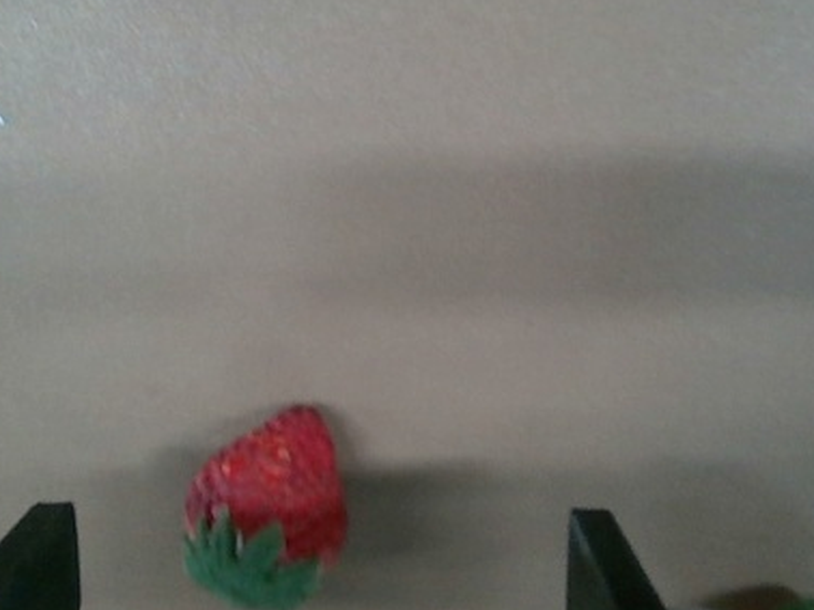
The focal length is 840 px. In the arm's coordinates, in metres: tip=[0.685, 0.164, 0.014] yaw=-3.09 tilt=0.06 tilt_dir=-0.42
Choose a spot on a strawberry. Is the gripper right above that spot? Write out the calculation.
Strawberry: pixel (265, 509)
Going straight down, the gripper lands at: (331, 526)
Offset right in the image ≈ -0.011 m
Offset up in the image ≈ 0.007 m
Image right, in the arm's axes = (cos(yaw), sin(yaw)) = (cos(-3.09), sin(-3.09)) = (-0.999, -0.052)
Image up, in the arm's axes = (-sin(yaw), cos(yaw)) = (0.052, -0.999)
Move = offset right × image right + offset up × image up = -0.011 × (-0.999, -0.052) + 0.007 × (0.052, -0.999) = (0.011, -0.006) m
Goal = tip + move = (0.685, 0.164) + (0.011, -0.006) = (0.696, 0.158) m
Length of the move = √(0.011² + (-0.006)²) = 0.013 m
Lined up (within 0.02 m)? 0.013 < 0.02, so yes
